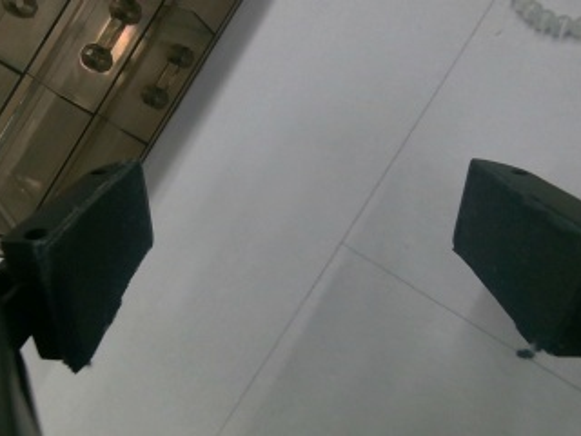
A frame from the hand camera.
Tell me which of pixel x=17, y=148 and pixel x=327, y=309 sits nearer to the lens.
Pixel x=327, y=309
Would you say pixel x=465, y=51 lies more than 9 inches from where the camera is?
No
Report the depth value at pixel x=400, y=338. Give it in inches.
Approximately 5.1 inches
